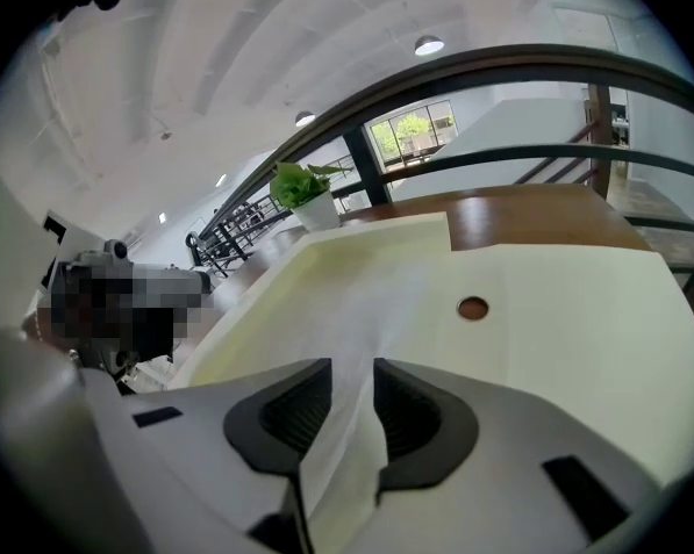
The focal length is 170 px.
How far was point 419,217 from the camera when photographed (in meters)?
0.186

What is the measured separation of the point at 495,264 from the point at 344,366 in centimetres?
18.7

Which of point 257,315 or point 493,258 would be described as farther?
point 257,315

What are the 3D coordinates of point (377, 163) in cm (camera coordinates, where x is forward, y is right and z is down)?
(45.6, 8.8, -33.3)

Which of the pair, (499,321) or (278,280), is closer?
(499,321)

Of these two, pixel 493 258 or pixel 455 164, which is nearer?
pixel 493 258

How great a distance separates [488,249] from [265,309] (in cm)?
28.4

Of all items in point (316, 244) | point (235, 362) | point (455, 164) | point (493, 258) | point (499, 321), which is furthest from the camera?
point (455, 164)

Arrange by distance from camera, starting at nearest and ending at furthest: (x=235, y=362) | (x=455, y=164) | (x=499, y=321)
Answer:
(x=499, y=321) < (x=235, y=362) < (x=455, y=164)

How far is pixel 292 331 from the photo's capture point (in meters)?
0.209

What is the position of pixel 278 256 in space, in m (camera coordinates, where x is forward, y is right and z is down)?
(0.500, -0.203, -0.062)

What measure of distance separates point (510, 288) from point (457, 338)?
7.3 cm

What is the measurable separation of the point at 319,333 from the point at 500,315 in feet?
0.592

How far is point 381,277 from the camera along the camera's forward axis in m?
0.224

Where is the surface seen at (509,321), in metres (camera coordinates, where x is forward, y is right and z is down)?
(0.111, 0.133, 0.037)

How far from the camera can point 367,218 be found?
41.2 centimetres

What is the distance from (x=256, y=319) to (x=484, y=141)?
6.625 feet

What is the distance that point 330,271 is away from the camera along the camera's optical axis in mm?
271

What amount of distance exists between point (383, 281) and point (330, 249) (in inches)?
3.56

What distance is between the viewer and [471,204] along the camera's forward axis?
0.870 feet

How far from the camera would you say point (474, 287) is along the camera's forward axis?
0.491 feet

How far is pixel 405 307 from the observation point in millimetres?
174

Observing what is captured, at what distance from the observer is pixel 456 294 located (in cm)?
15.5
